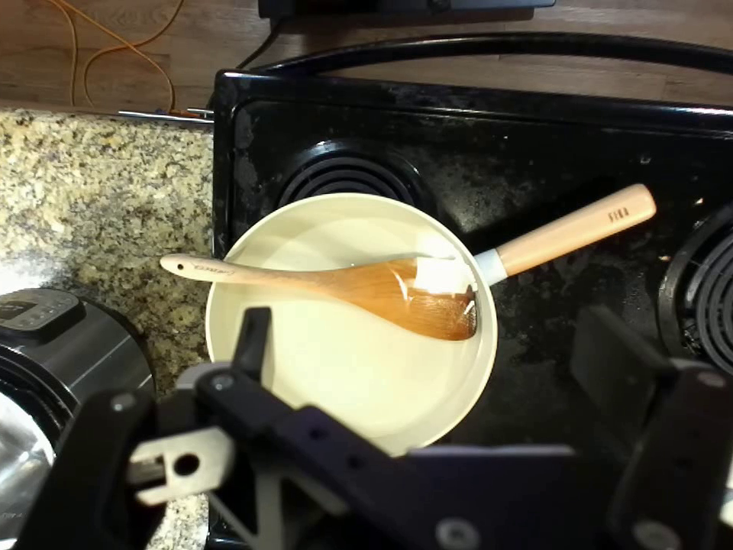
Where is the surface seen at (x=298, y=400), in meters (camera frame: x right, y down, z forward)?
(-0.078, 0.142, 0.629)

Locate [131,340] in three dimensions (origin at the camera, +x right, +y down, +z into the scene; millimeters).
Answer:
(-281, 78, 650)

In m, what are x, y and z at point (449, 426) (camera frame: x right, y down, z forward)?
(0.082, 0.153, 0.572)

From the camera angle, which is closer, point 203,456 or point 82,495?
point 82,495

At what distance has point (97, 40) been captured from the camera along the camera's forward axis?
142.6 cm

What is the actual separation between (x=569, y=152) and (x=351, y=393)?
33.3 centimetres

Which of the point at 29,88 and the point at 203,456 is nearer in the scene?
the point at 203,456

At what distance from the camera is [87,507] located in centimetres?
7.9

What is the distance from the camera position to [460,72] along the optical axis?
1.342 metres

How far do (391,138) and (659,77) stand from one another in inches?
43.09

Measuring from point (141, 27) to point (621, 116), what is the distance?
4.254 feet

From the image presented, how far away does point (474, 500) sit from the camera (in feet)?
0.265

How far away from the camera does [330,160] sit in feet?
1.836

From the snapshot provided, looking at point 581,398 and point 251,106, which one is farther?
point 581,398

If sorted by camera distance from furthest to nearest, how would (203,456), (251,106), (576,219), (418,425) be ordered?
(418,425) > (251,106) > (576,219) > (203,456)

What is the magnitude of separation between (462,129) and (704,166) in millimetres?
226

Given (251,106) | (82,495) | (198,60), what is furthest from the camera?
(198,60)

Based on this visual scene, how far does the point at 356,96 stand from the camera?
0.541 m

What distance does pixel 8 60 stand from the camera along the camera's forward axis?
1449 millimetres

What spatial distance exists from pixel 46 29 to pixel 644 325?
1567 millimetres

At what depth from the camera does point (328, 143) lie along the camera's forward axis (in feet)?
1.834

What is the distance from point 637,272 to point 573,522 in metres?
0.553

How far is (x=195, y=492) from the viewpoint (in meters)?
0.114
